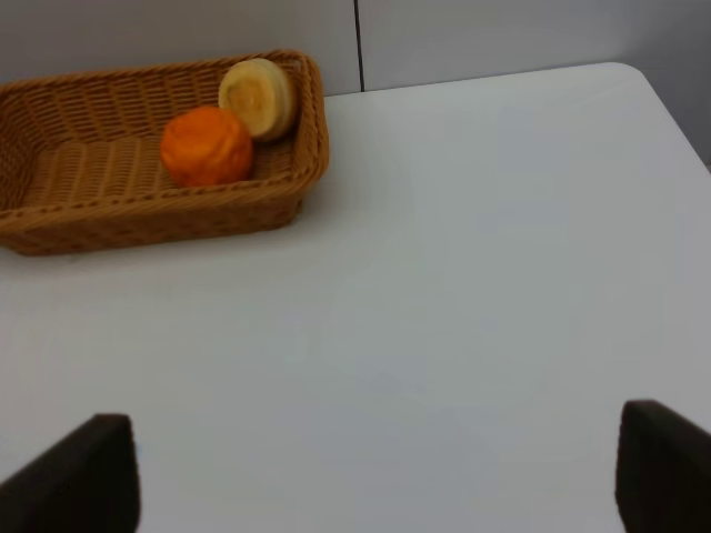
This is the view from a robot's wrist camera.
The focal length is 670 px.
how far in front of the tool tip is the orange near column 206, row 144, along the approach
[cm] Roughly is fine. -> 43 cm.
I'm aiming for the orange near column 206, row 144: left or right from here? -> Left.
